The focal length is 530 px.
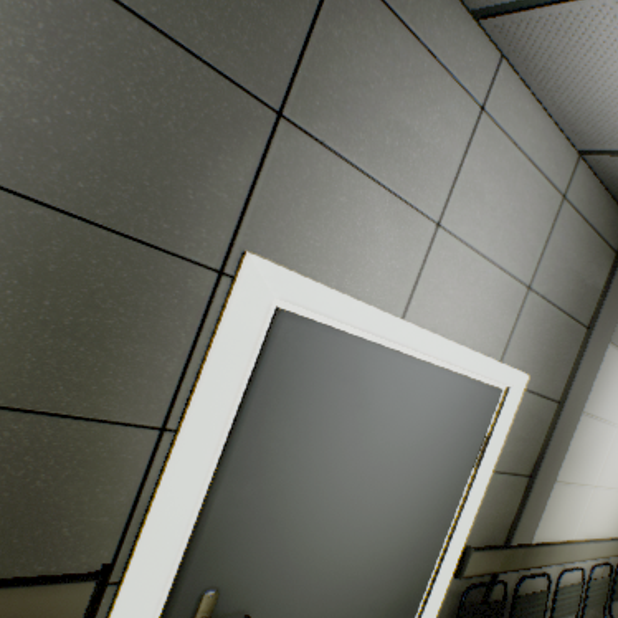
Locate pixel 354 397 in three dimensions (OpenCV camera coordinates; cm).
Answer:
(18, 34, 200)

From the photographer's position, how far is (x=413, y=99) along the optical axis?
6.13 feet

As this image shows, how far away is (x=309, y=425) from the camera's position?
190 cm

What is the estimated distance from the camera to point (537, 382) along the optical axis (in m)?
2.87

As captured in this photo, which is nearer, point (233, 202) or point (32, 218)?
point (32, 218)

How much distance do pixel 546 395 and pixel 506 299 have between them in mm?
847

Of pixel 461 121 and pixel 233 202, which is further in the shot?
pixel 461 121

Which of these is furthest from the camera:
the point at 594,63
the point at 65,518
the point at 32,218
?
the point at 594,63

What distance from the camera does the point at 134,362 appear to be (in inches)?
58.6

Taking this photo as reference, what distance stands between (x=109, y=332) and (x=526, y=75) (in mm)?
1846

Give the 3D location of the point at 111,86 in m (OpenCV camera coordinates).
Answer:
(-0.45, -0.51, 1.32)

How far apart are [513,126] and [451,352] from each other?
1.00m

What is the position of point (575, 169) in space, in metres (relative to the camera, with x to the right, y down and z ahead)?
(1.35, -0.70, 2.59)

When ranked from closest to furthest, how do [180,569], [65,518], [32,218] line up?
[32,218], [65,518], [180,569]

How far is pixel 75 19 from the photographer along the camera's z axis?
125 cm

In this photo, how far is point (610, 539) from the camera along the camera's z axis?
4.15m

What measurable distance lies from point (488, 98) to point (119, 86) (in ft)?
4.66

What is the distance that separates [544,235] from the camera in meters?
2.56

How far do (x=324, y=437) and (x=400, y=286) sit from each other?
644mm

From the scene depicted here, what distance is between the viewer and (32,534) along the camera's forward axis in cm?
143

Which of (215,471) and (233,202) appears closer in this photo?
(233,202)

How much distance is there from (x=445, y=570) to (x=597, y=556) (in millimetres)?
2241

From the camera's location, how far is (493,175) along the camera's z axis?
2.22 meters
